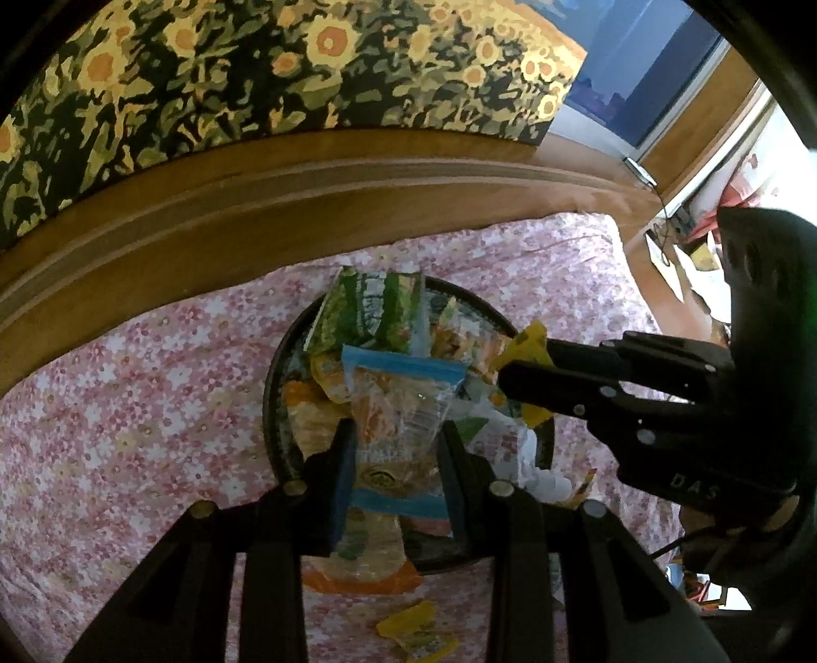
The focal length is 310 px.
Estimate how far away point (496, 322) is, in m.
0.206
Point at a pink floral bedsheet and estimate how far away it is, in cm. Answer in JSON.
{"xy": [143, 422], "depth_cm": 11.9}
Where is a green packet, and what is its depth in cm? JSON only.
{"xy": [367, 309], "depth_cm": 14.3}
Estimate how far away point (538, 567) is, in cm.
4.7
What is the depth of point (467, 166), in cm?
17.5
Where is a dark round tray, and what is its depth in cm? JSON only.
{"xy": [429, 553], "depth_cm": 13.4}
